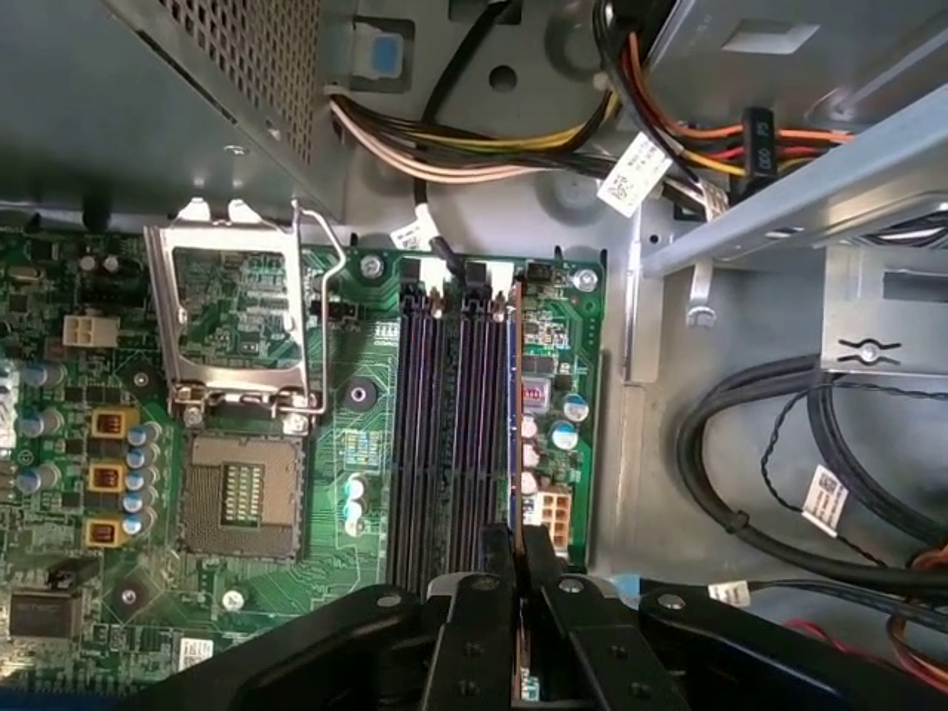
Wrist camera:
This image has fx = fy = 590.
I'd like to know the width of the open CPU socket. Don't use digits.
Forty millimetres
